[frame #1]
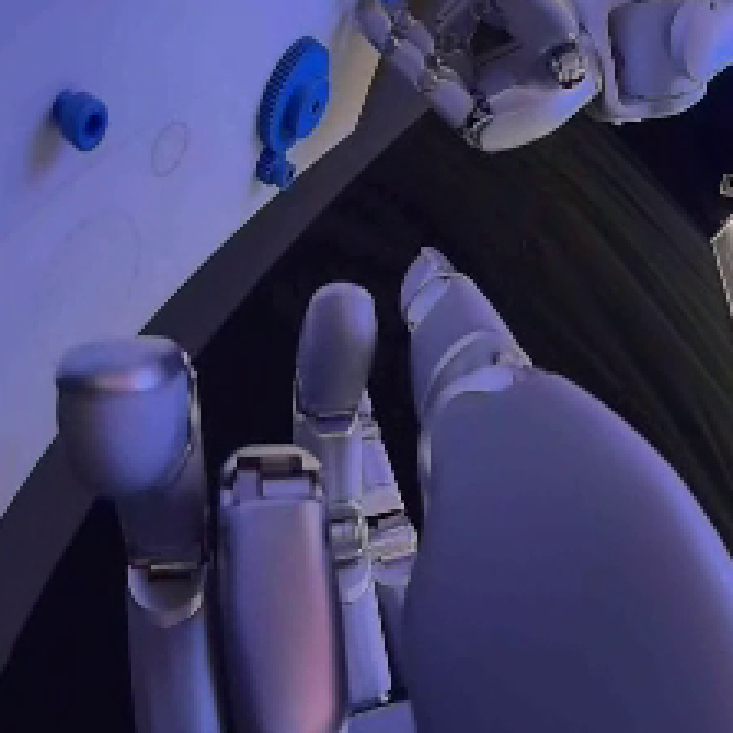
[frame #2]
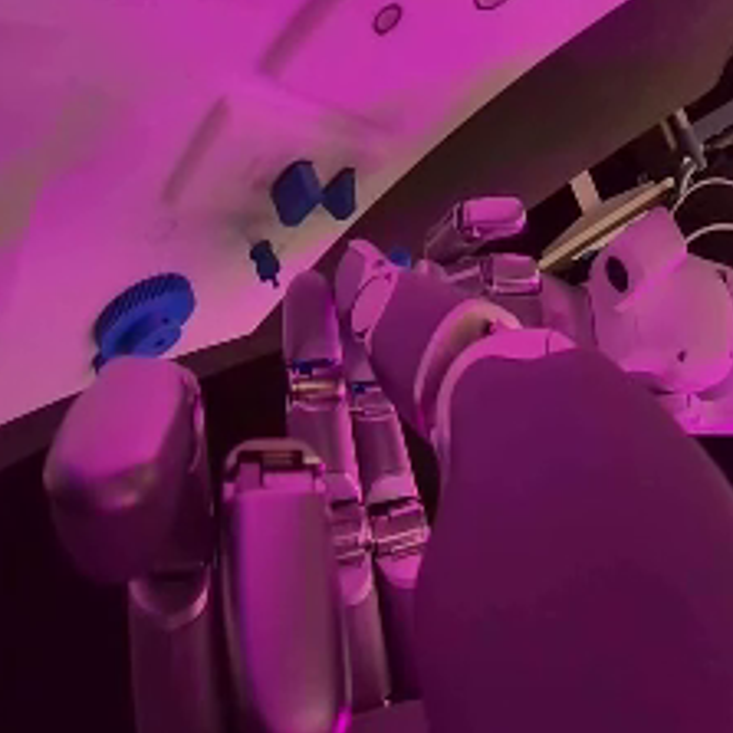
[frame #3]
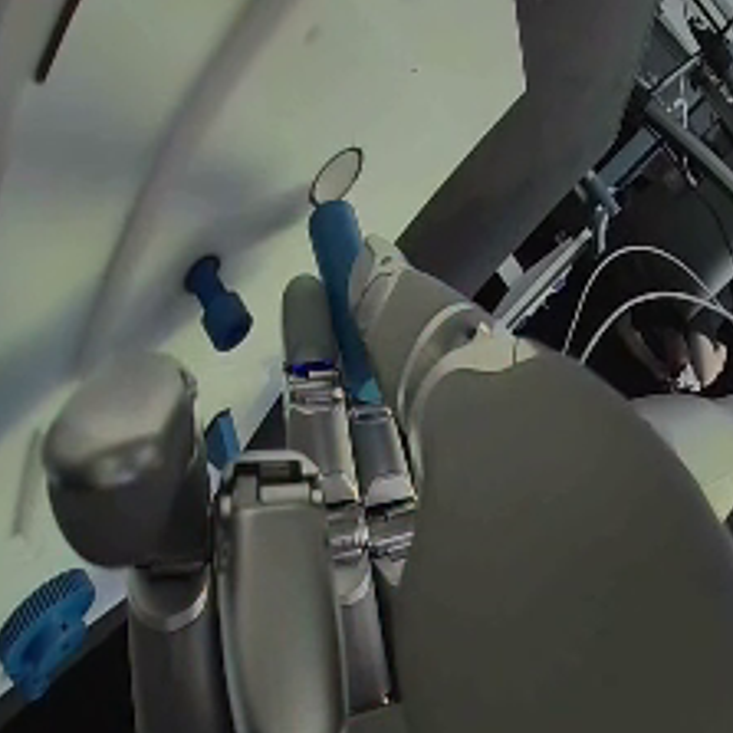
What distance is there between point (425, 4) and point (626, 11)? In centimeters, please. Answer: 19.5 centimeters
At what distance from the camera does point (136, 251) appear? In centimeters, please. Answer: 11.1 centimeters
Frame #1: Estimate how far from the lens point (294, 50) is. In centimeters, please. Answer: 24.5 centimeters
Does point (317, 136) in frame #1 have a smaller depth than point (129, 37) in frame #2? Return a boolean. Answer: false
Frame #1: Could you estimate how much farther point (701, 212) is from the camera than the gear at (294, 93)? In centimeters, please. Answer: 216.7 centimeters
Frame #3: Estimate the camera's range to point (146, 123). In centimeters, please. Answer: 9.1 centimeters
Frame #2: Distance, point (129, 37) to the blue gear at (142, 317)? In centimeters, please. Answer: 14.8 centimeters
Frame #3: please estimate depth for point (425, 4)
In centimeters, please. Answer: 12.6 centimeters
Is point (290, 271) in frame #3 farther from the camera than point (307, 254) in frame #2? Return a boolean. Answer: false
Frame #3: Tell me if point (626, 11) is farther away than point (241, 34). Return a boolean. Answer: true
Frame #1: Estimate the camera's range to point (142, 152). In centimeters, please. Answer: 18.1 centimeters
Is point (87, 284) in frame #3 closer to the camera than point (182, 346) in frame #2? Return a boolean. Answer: true
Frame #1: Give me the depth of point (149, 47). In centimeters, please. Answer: 15.1 centimeters
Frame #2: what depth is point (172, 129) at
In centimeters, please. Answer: 16.0 centimeters
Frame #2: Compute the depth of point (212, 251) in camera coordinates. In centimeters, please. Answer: 25.6 centimeters
